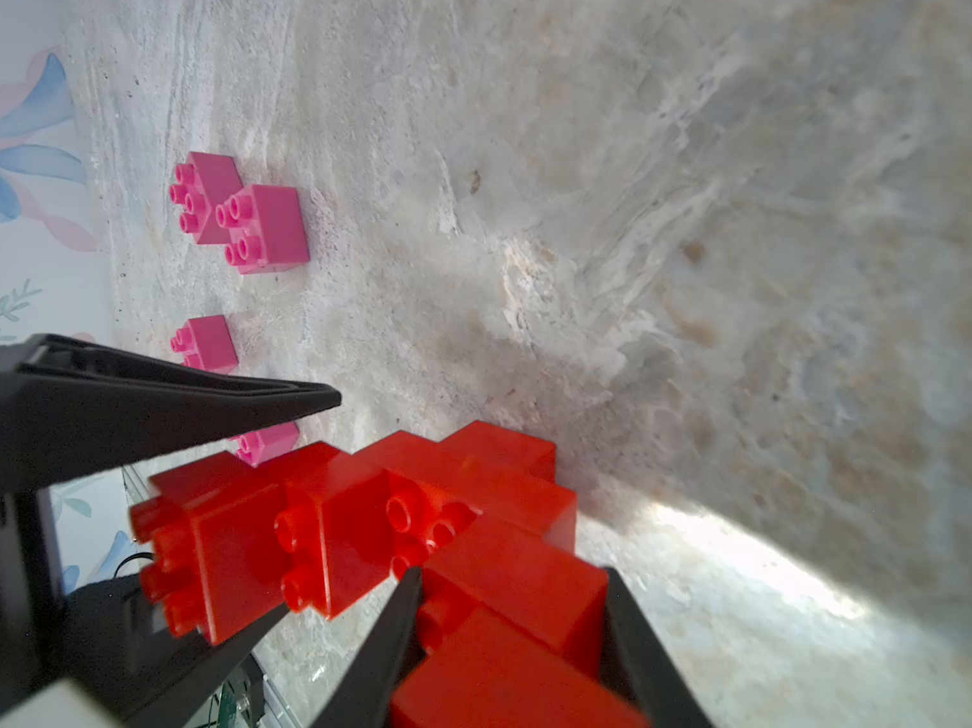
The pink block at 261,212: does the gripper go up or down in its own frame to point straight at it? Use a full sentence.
In the end effector's frame, pointing straight at the pink block at 261,212 requires the gripper to move up.
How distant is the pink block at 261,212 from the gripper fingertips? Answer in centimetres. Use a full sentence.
The distance separating the pink block at 261,212 from the fingertips is 17.5 centimeters.
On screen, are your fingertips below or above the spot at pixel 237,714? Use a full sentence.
The fingertips appear above the spot at pixel 237,714 in the picture.
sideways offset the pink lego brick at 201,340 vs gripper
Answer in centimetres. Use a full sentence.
To line the gripper up with the pink lego brick at 201,340, it needs to move 19.6 centimeters left.
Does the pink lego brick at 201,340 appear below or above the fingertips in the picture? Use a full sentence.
In the picture, the pink lego brick at 201,340 is above the fingertips.
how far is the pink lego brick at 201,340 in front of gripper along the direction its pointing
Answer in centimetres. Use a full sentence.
The axial distance from the jaws to the pink lego brick at 201,340 is 17.0 centimeters.
